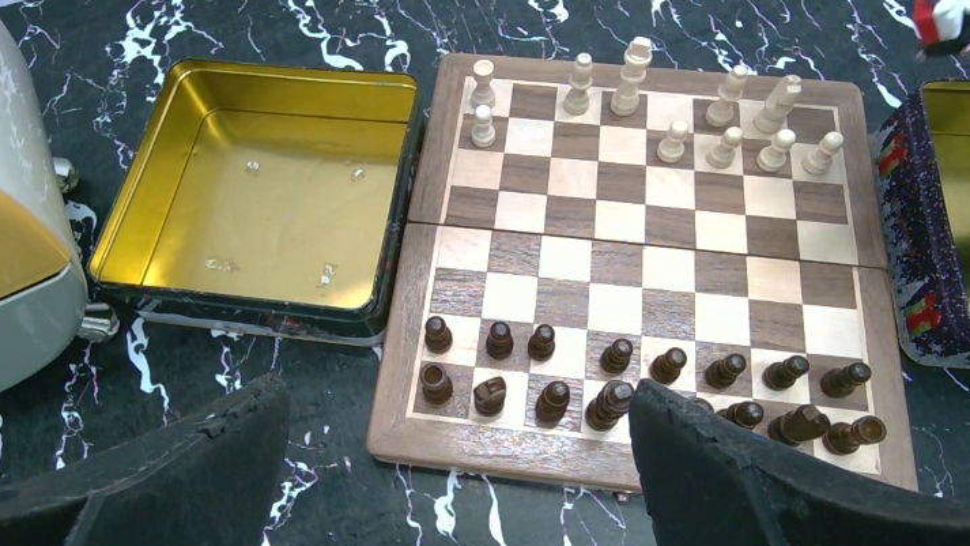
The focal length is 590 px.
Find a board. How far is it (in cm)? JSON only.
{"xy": [576, 236], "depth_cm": 36.0}
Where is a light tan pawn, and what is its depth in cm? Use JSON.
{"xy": [819, 158], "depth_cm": 36.3}
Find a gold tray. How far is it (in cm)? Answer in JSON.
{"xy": [255, 204], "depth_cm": 40.3}
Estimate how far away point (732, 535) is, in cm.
9.2
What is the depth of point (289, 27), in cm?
47.0
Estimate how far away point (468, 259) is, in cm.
35.7
